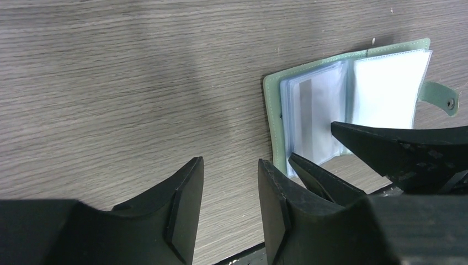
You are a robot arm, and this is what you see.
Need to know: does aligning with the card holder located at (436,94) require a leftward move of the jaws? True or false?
False
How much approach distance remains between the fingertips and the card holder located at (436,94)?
About 8.2cm
